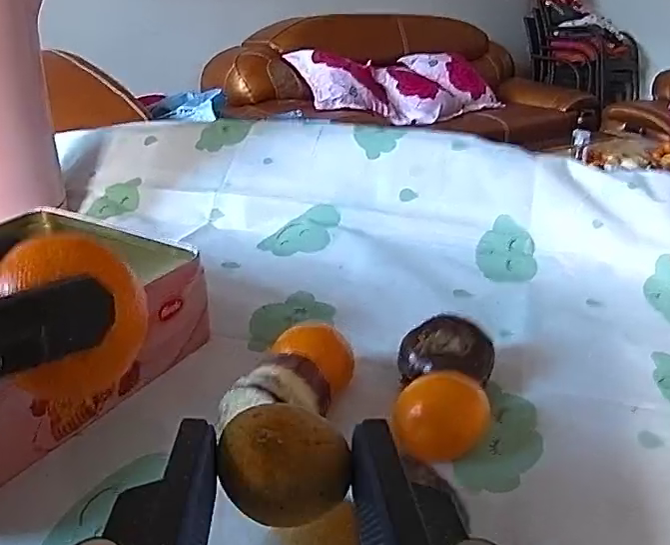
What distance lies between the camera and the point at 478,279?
1.265 ft

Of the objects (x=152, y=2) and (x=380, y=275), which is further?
(x=152, y=2)

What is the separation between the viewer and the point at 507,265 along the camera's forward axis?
405 millimetres

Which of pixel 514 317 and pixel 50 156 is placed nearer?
pixel 514 317

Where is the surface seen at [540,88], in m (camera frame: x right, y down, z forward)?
(1.239, -1.086, 3.400)

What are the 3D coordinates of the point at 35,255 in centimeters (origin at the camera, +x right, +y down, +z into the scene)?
(-8.0, -0.5, 15.1)

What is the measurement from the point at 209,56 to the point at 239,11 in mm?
283

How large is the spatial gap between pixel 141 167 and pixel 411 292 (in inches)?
10.93

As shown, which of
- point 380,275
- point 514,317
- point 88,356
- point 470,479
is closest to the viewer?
point 88,356

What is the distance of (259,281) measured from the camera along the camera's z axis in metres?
0.382

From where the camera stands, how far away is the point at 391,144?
0.474 m

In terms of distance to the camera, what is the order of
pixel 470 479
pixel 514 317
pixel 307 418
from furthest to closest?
pixel 514 317, pixel 470 479, pixel 307 418

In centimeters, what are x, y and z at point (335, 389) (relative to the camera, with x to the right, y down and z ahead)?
(0.1, 5.0, 26.0)

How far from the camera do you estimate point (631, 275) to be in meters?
0.386

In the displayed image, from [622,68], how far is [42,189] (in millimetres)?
4124

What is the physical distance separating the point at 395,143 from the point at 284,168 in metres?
0.091

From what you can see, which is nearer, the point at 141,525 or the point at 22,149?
the point at 141,525

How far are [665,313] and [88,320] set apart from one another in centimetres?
34.2

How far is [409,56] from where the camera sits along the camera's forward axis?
10.190 feet

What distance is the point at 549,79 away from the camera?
384.8 centimetres

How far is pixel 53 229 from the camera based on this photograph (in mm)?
365

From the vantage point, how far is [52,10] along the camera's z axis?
7.328ft

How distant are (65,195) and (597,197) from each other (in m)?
0.446
